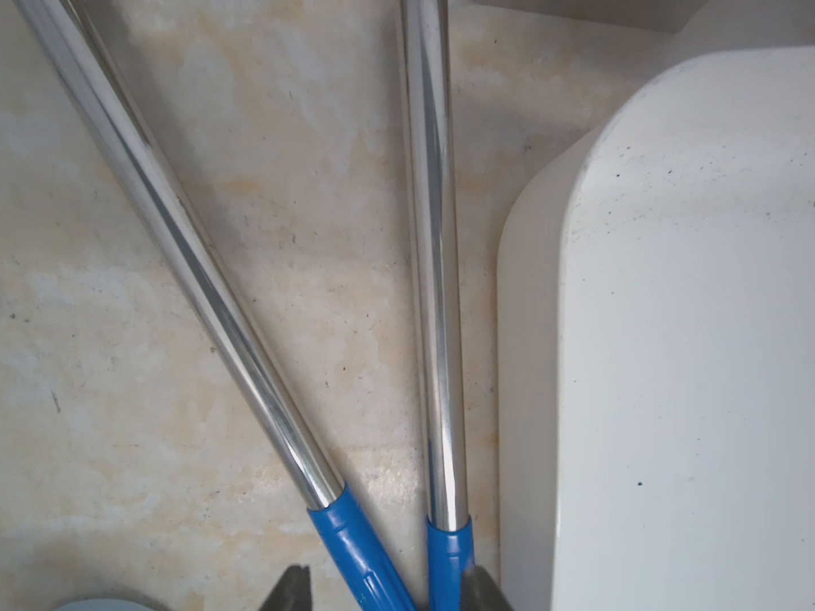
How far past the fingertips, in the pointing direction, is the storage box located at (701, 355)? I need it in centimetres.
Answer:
approximately 12.5 centimetres
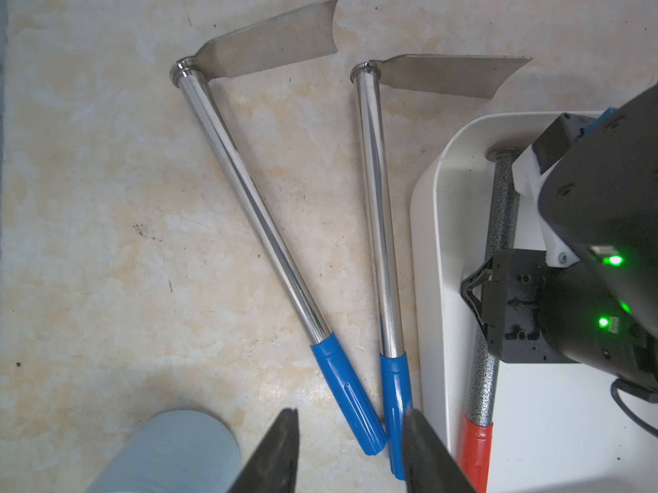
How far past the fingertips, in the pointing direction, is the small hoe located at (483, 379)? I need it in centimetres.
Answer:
approximately 10.9 centimetres
